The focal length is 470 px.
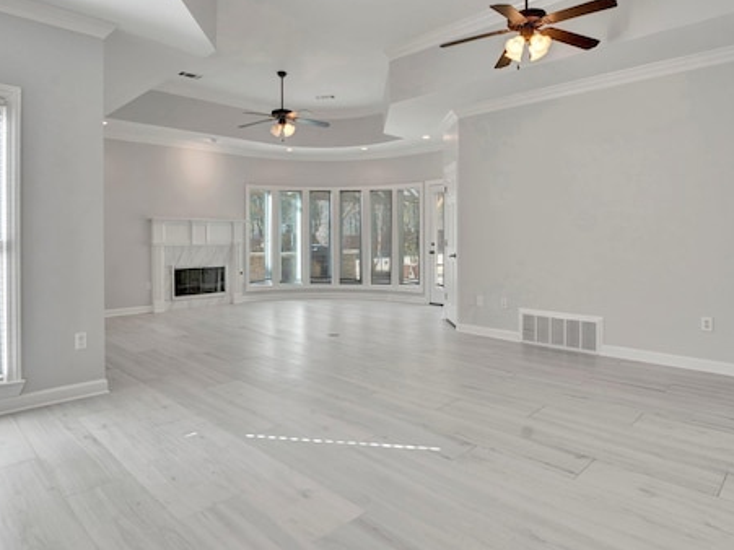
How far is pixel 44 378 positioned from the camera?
335 cm

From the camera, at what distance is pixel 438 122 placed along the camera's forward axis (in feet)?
22.0

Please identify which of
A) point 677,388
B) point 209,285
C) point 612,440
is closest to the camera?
point 612,440

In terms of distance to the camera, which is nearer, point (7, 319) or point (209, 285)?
point (7, 319)

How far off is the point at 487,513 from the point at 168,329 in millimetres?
5153

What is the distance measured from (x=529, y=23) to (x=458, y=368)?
2.90 m

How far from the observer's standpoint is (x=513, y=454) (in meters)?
2.71

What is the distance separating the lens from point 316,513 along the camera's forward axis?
211cm

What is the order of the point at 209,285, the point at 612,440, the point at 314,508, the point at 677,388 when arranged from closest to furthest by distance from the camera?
1. the point at 314,508
2. the point at 612,440
3. the point at 677,388
4. the point at 209,285

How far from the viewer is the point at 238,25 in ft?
15.4

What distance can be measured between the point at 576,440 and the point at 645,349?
7.63 ft

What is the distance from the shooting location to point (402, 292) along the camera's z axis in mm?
9277

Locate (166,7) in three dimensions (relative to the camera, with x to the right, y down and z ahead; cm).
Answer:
(-143, -191, 321)

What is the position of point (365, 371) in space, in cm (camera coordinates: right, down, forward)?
(-2, 86, 433)

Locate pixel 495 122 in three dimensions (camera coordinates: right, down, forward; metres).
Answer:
(1.53, -1.83, 5.64)

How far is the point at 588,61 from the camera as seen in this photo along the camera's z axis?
14.0 feet

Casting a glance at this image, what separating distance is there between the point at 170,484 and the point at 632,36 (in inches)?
177

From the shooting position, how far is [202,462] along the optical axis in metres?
2.54

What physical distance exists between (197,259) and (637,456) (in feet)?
23.8

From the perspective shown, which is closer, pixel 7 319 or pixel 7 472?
pixel 7 472

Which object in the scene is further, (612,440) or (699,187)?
(699,187)

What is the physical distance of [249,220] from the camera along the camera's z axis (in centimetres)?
905

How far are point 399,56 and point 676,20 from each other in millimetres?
2763
